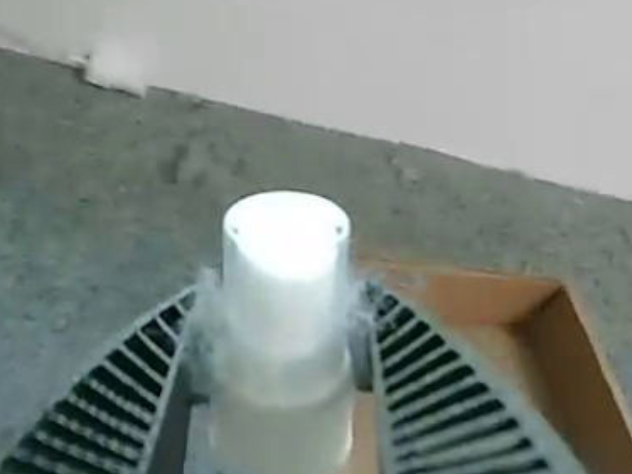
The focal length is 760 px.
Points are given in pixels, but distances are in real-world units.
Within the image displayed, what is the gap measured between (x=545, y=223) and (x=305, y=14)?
0.217 m

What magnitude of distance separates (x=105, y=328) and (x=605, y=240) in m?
0.348

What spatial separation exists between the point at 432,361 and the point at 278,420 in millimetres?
29

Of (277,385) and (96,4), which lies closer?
(277,385)

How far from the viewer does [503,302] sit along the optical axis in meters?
0.438

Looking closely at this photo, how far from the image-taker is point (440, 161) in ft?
1.817

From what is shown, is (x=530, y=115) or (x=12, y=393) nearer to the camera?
(x=12, y=393)

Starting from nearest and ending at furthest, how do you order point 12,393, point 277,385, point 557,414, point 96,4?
point 277,385
point 12,393
point 557,414
point 96,4

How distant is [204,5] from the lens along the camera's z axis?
474 mm

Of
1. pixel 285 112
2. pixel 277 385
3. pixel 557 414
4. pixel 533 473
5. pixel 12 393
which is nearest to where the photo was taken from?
pixel 533 473

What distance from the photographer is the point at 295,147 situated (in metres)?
0.519

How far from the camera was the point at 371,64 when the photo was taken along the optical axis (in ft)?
1.653

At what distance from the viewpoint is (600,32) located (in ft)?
1.612

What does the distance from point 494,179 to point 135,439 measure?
1.599 feet

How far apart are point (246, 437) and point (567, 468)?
5.5 centimetres

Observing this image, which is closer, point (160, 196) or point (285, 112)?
point (160, 196)

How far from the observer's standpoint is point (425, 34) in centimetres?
49.1

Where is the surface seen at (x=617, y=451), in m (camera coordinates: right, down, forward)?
(0.142, 0.100, 0.378)

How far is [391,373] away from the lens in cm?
10.8

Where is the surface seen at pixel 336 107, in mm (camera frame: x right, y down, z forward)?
(14, -90, 526)

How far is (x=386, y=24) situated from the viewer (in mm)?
485

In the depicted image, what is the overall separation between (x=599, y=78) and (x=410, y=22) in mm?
133

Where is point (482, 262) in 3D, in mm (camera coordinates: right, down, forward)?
(105, 16, 491)
